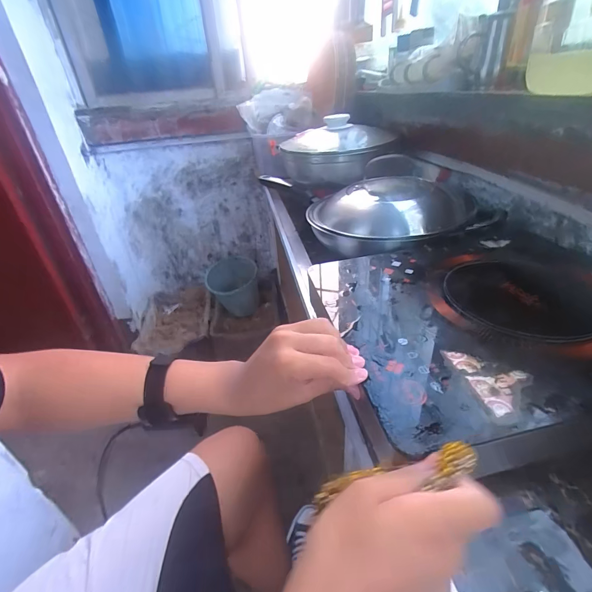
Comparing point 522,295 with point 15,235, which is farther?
point 15,235

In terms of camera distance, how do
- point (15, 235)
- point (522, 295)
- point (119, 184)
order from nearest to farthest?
point (522, 295) < point (15, 235) < point (119, 184)

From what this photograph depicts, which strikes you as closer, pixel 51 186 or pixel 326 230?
pixel 326 230

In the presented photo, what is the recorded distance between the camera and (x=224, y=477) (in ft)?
1.818

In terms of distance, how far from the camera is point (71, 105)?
51.91 inches

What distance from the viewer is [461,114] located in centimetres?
63.8

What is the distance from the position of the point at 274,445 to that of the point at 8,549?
0.682 m

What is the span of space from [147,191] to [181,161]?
249mm

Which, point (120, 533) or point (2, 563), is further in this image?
point (2, 563)

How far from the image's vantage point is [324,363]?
0.304 metres

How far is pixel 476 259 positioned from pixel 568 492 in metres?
0.301

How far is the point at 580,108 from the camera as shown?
39.6 centimetres

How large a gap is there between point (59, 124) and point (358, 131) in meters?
1.222

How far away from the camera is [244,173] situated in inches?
60.19

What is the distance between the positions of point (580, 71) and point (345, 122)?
0.561 m

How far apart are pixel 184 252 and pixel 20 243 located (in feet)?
2.161

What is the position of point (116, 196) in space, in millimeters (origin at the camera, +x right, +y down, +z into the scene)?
(-883, -493, 1559)

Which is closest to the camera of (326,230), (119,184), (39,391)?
(39,391)

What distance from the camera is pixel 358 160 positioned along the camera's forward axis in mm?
762

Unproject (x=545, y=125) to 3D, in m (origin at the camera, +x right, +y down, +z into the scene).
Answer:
(0.359, -0.246, 0.467)

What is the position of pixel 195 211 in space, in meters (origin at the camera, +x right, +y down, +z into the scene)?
(-0.516, -0.433, 1.630)

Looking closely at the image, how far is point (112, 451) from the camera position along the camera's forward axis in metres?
1.060

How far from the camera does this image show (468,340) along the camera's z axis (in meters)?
0.363
